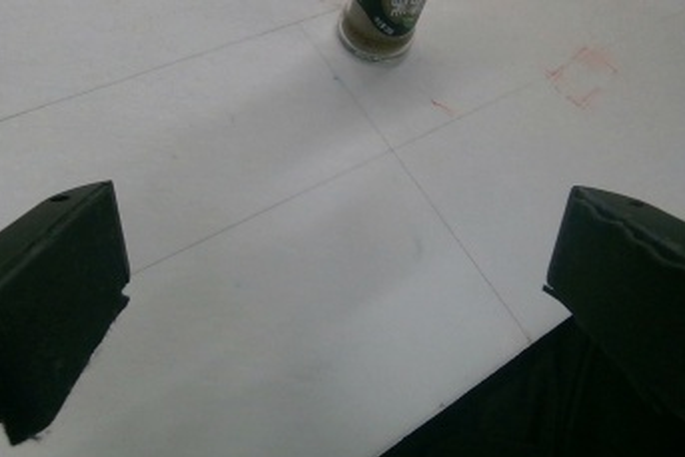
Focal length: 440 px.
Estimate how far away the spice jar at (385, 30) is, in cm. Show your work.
Actual size ≈ 3.9 cm
Edge pixels: (338, 30), (412, 30)
Size in the image = 412 - 338 = 74 px
Depth = focal length · actual size / size in the image = 440 · 3.9 / 74 = 23.2 cm
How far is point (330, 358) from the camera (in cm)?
16.9
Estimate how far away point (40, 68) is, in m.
0.202
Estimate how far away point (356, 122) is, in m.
0.216
